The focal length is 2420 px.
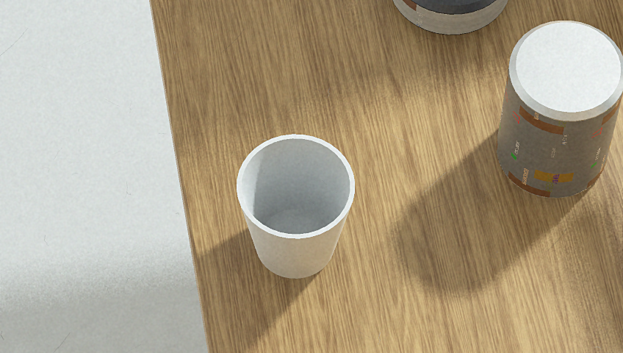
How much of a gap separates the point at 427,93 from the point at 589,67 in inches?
6.00

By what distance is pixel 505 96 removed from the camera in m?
1.54

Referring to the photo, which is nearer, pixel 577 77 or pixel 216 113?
pixel 577 77

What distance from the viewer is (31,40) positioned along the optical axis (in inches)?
96.99

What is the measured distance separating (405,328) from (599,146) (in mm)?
171

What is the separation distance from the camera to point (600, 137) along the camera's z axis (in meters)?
1.54

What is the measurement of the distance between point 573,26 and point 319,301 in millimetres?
240

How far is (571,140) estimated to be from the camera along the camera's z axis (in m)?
1.53

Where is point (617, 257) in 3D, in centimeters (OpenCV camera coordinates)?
(20.0, 5.3, 157.9)

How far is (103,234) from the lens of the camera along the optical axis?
7.735 feet

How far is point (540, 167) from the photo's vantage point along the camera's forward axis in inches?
61.51

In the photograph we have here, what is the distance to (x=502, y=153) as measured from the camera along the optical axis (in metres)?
1.59

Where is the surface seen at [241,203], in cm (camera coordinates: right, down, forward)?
(-4.4, 1.7, 150.6)

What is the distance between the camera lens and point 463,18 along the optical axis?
1.64 meters

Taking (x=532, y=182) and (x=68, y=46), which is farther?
(x=68, y=46)

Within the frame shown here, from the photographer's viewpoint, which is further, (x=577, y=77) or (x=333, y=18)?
(x=333, y=18)

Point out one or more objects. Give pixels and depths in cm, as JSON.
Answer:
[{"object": "cup", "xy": [295, 202], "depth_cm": 158.3}]

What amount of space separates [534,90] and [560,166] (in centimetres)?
6.9
